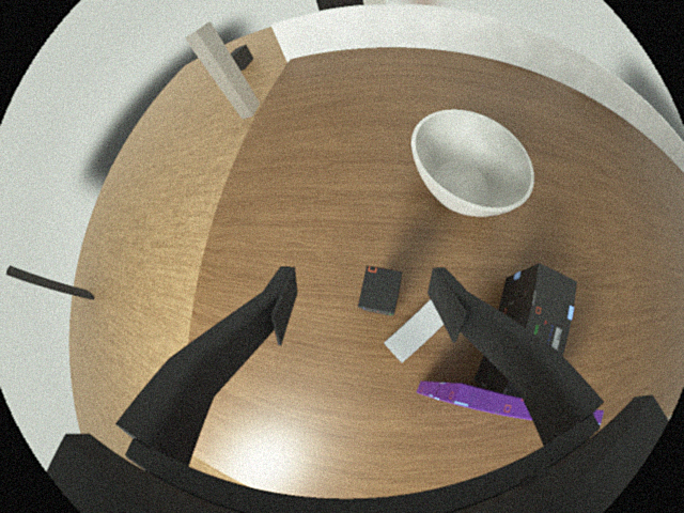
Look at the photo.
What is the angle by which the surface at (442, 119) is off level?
Roughly 75 degrees
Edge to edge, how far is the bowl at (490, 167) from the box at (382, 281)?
Roughly 72 mm
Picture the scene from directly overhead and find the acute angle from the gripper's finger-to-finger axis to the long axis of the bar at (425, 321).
Roughly 41 degrees
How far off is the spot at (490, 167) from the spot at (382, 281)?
Roughly 190 mm
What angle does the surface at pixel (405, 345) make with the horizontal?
Roughly 0 degrees
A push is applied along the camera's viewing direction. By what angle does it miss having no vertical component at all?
Roughly 71 degrees
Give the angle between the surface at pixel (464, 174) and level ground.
Roughly 0 degrees
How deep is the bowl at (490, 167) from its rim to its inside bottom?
Roughly 56 mm
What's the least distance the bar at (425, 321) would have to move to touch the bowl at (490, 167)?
Roughly 66 mm
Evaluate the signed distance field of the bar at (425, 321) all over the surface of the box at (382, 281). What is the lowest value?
Roughly 13 mm
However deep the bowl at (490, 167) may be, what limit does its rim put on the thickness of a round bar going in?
Roughly 115 mm
